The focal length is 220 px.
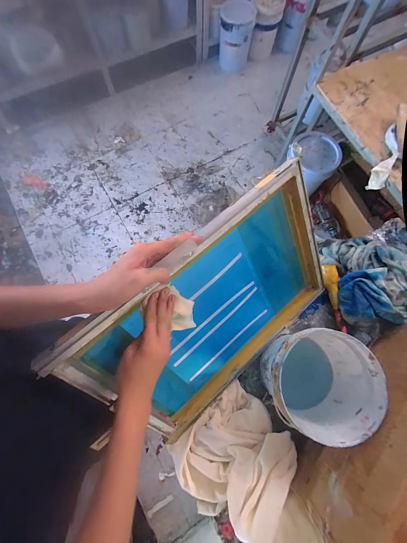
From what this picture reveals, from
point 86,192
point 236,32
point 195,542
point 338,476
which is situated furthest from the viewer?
point 236,32

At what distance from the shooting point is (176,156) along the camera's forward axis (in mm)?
1894

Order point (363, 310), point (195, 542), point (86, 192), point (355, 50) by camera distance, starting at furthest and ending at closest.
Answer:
1. point (86, 192)
2. point (355, 50)
3. point (195, 542)
4. point (363, 310)

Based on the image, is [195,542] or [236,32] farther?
[236,32]

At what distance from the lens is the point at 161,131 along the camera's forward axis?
1.922m

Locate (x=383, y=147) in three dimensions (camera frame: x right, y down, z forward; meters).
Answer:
(0.794, -0.546, 0.976)

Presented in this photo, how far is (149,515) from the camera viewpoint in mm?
1150

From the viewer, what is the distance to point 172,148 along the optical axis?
1.886 metres

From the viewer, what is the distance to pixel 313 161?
136.4cm

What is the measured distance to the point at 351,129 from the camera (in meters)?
1.004

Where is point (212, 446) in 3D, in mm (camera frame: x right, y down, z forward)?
(22, 417, 497)

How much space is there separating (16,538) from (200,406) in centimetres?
35.9

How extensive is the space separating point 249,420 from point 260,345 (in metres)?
0.183

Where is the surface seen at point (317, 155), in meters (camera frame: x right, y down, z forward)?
(0.699, -0.703, 1.355)

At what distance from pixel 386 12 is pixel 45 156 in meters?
2.522

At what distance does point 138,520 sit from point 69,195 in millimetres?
2195

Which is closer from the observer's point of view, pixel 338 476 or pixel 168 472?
pixel 338 476

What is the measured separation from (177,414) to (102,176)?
1.845m

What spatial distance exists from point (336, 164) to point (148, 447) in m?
2.045

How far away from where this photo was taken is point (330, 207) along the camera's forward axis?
1489 millimetres

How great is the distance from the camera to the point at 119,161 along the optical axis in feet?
6.080

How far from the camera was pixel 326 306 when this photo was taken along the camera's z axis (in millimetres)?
665

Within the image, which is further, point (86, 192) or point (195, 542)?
point (86, 192)
